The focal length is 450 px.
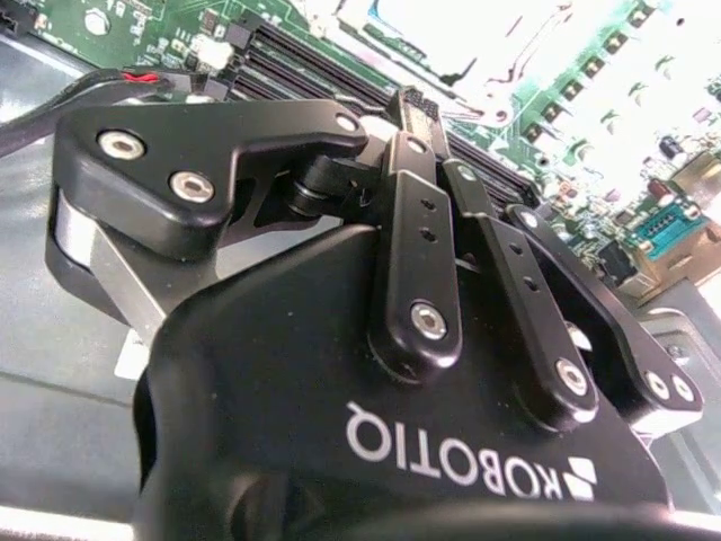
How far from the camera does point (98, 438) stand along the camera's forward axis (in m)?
0.089

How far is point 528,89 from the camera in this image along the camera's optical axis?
0.571ft

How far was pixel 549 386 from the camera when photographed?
6.5cm

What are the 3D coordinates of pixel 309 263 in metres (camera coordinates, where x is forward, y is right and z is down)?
(0.071, -0.008, -0.001)

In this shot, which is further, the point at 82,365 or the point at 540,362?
the point at 82,365

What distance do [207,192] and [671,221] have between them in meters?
0.227

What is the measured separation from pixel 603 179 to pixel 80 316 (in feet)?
0.688

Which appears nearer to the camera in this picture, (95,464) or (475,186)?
(95,464)

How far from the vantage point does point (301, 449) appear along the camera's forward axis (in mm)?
49

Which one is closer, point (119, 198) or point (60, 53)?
point (119, 198)

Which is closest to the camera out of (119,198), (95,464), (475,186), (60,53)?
(119,198)

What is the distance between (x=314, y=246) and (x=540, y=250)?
58mm

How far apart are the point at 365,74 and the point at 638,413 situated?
0.141 m

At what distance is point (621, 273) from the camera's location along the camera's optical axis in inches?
8.68

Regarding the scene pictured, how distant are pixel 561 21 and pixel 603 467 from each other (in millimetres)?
150

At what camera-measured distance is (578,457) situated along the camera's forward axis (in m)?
0.066

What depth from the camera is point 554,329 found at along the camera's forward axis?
0.251 ft

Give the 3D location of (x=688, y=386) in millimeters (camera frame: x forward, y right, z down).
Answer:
(88, 66, 23)

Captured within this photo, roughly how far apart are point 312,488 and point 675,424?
7.4 cm

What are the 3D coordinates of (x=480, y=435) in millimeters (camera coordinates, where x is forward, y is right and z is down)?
(61, 16, 23)

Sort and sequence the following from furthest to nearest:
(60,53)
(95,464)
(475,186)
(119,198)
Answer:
(60,53), (475,186), (95,464), (119,198)

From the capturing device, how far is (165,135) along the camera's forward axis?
0.241 feet

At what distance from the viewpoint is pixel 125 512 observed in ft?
0.274
